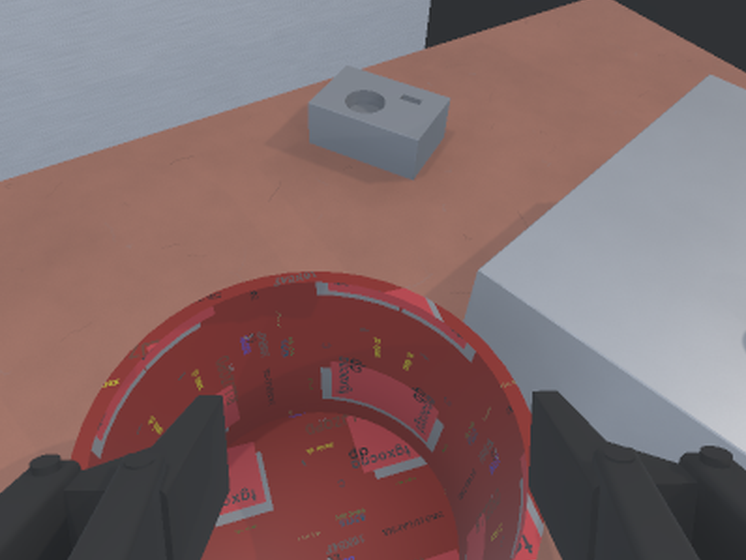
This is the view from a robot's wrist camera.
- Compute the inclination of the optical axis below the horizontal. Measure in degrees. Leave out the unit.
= 50
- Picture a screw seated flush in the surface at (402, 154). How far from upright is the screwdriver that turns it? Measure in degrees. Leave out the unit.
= 90
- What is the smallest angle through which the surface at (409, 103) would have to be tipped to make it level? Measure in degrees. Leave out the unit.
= 2
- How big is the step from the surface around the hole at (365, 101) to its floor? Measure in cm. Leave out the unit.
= 1.0
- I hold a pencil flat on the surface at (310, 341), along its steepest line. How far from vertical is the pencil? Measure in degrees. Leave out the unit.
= 4
